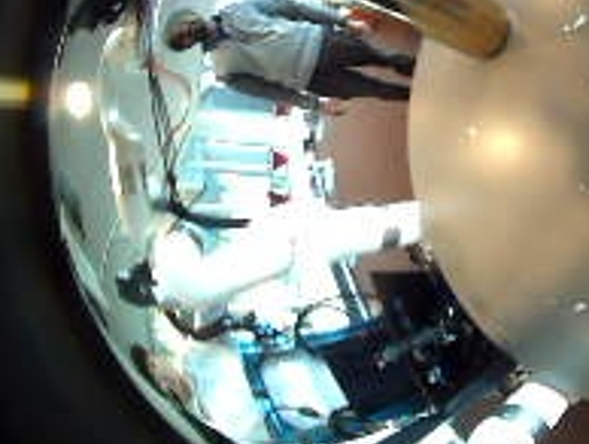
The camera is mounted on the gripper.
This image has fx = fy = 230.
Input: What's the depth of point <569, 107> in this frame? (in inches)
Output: about 3.6 inches
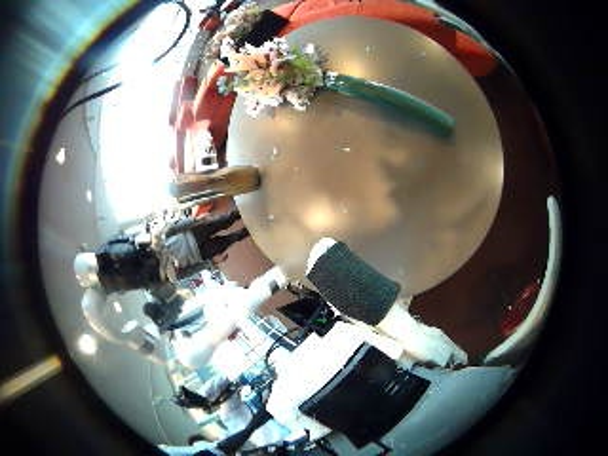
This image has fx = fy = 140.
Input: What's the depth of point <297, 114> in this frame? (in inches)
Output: about 12.5 inches
